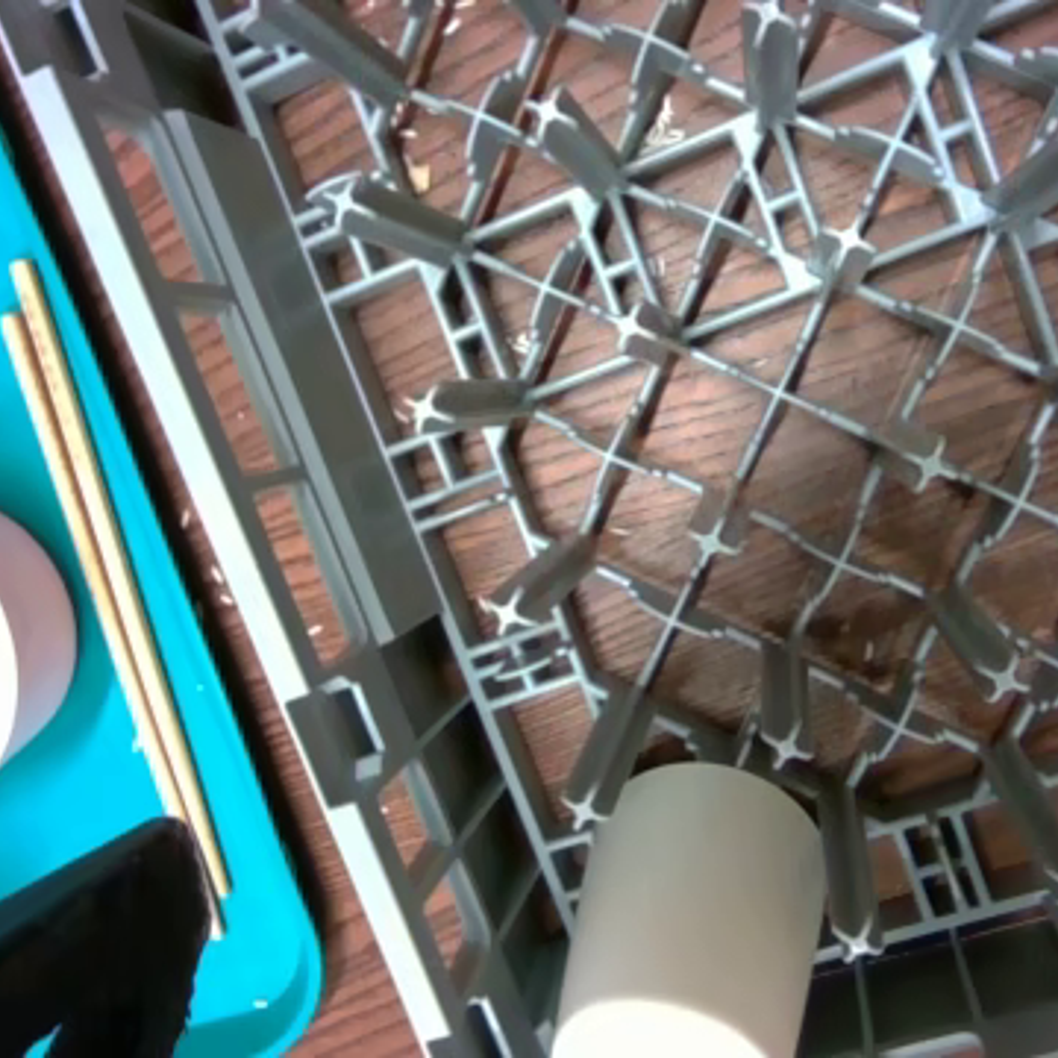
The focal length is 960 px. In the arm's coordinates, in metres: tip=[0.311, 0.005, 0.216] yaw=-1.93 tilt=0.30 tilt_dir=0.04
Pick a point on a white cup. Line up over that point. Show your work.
White cup: pixel (689, 912)
Going straight down, the gripper lands at: (705, 579)
Gap right in the picture ~ -0.003 m
Gap up in the picture ~ -0.088 m
Picture right, in the arm's axes = (cos(yaw), sin(yaw)) = (cos(-1.93), sin(-1.93)) = (-0.352, -0.936)
Picture up, in the arm's axes = (-sin(yaw), cos(yaw)) = (0.936, -0.352)
Move = gap right * picture right + gap up * picture up = -0.003 * (-0.352, -0.936) + (-0.088) * (0.936, -0.352) = (-0.081, 0.034) m
Goal = tip + move = (0.311, 0.005) + (-0.081, 0.034) = (0.230, 0.039) m
Distance to move = sqrt((-0.081)**2 + 0.034**2) = 0.088 m
Lined up before the move (within 0.02 m)? 0.088 >= 0.02, so no
